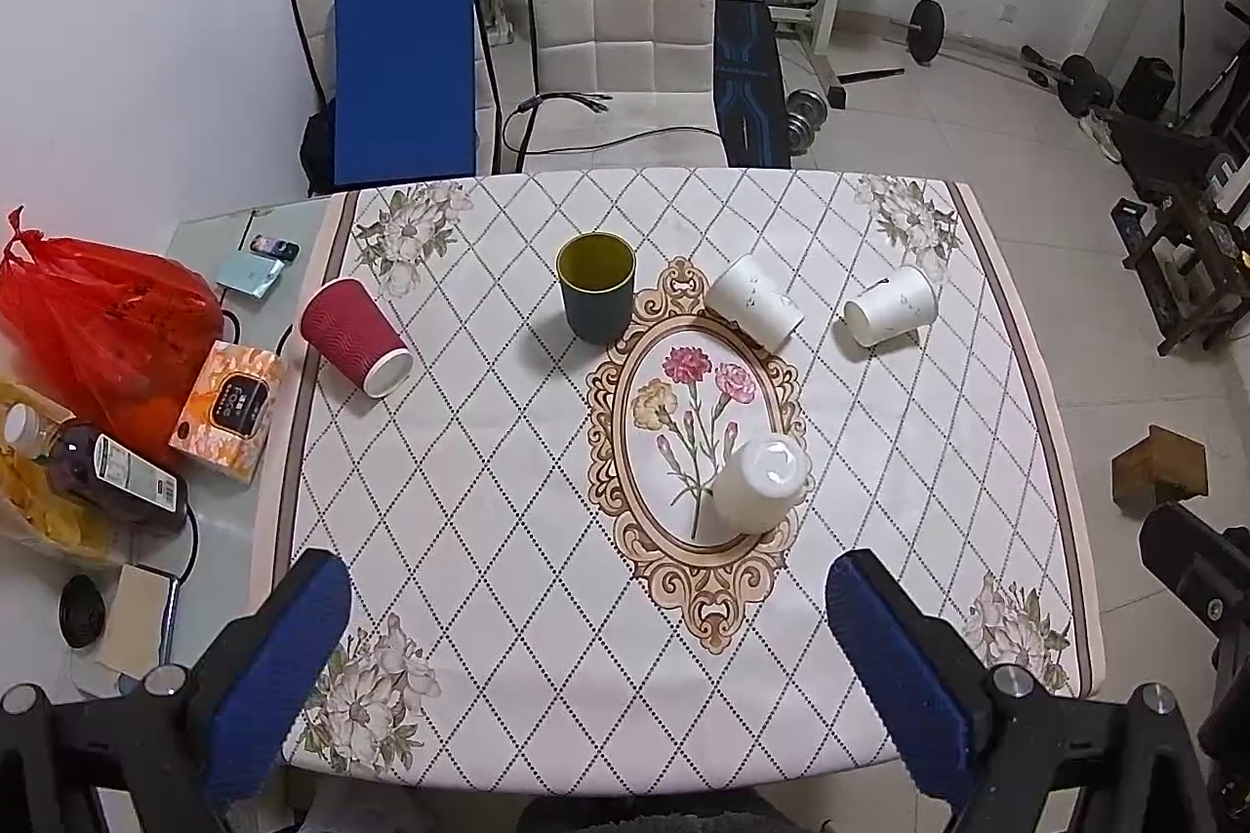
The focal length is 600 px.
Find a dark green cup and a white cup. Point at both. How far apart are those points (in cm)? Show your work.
Dark green cup: at (595, 285), depth ≈ 57.3 cm
White cup: at (761, 483), depth ≈ 44.4 cm
Gap in the image plane ≈ 21.2 cm
Depth gap = 57.3 - 44.4 = 12.9 cm
Total distance = √(gap in the image plane² + depth gap²) = √(21.2² + 12.9²) = 24.8 cm
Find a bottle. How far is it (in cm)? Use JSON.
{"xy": [91, 464], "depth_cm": 40.2}
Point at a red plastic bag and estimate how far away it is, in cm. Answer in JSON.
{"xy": [91, 322], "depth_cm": 45.9}
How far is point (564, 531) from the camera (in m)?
0.523
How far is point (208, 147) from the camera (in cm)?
80.5
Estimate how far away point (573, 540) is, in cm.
51.8
